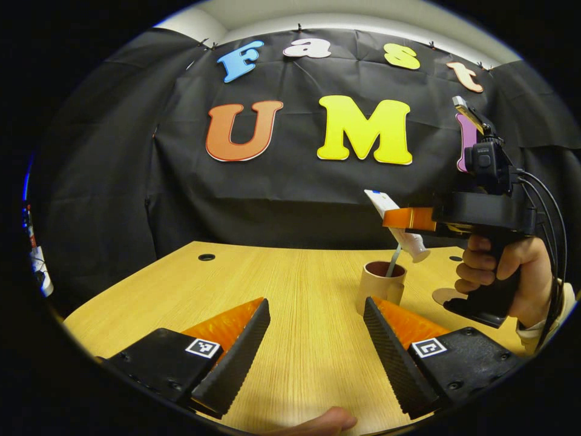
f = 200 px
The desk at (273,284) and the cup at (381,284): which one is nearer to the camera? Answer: cup
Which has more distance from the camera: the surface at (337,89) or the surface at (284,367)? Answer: surface at (337,89)
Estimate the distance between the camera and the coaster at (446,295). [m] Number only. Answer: 0.282
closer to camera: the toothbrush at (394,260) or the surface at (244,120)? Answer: toothbrush at (394,260)
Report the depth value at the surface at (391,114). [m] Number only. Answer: 0.551
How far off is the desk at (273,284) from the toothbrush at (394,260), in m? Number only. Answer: 0.253
